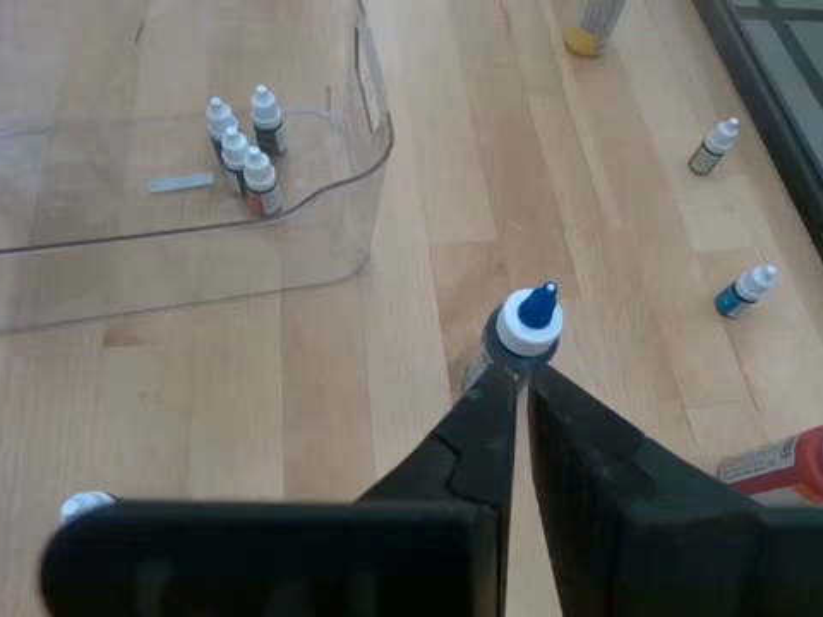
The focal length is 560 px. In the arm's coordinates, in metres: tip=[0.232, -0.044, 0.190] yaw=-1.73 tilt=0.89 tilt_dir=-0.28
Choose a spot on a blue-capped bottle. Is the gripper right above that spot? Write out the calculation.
Blue-capped bottle: pixel (528, 323)
Going straight down, the gripper lands at: (432, 538)
Gap right in the picture ≈ 0.031 m
Gap up in the picture ≈ 0.075 m
Picture right, in the arm's axes = (cos(yaw), sin(yaw)) = (cos(-1.73), sin(-1.73)) = (-0.159, -0.987)
Picture up, in the arm's axes = (-sin(yaw), cos(yaw)) = (0.987, -0.159)
Move = gap right × picture right + gap up × picture up = 0.031 × (-0.159, -0.987) + 0.075 × (0.987, -0.159) = (0.069, -0.043) m
Goal = tip + move = (0.232, -0.044) + (0.069, -0.043) = (0.301, -0.087) m
Length of the move = √(0.069² + (-0.043)²) = 0.081 m
Lined up (within 0.02 m)? 0.081 ≥ 0.02, so no
